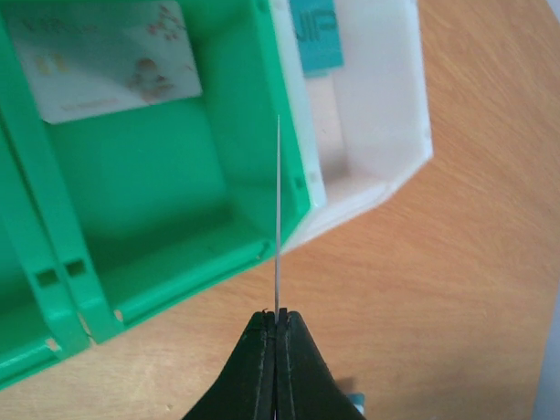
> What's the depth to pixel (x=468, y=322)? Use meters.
Its depth is about 0.488 meters.
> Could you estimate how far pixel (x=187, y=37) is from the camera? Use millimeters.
It's 206 millimeters away.
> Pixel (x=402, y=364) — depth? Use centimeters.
I'd say 40.7 centimeters.
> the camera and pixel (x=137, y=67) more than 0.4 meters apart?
No
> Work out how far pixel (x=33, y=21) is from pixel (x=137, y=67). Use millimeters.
approx 48 millimeters
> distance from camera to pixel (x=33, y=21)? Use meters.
The depth is 0.162 meters.
